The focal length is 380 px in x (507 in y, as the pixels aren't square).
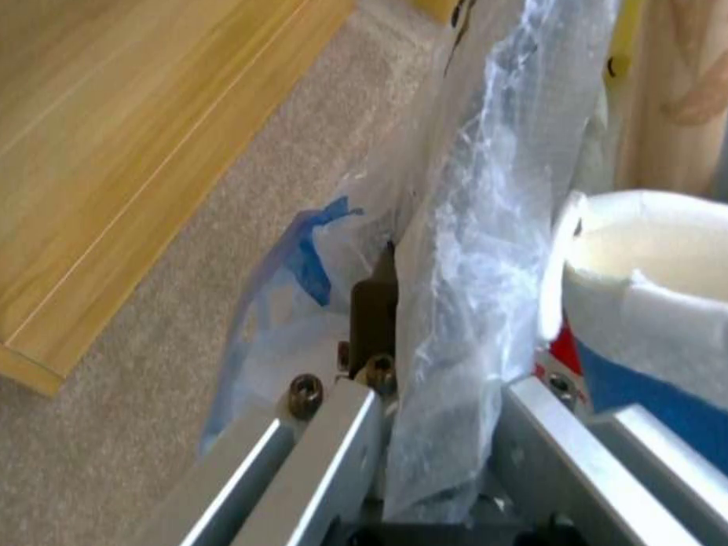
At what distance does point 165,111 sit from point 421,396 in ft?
1.52

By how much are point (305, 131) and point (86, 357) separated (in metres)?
0.37

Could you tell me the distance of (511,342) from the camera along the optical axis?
0.09m

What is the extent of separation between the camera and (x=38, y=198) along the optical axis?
1.271 feet

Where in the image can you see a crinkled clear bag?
[477,258]

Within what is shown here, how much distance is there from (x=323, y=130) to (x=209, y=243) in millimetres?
227

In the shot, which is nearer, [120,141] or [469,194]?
[469,194]

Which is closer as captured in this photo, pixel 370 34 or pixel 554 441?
pixel 554 441

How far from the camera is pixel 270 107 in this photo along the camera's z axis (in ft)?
1.89

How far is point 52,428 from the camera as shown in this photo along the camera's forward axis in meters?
0.41

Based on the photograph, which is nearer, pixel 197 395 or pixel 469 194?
pixel 469 194

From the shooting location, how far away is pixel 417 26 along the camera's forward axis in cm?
69.9

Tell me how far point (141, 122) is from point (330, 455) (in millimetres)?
464

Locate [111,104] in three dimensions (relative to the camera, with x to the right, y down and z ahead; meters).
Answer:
(-0.291, -0.145, 0.439)

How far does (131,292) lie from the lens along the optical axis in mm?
466

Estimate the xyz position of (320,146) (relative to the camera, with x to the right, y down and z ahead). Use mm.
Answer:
(-68, -149, 603)

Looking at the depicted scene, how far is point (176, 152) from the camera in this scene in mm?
438

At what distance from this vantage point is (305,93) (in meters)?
0.62
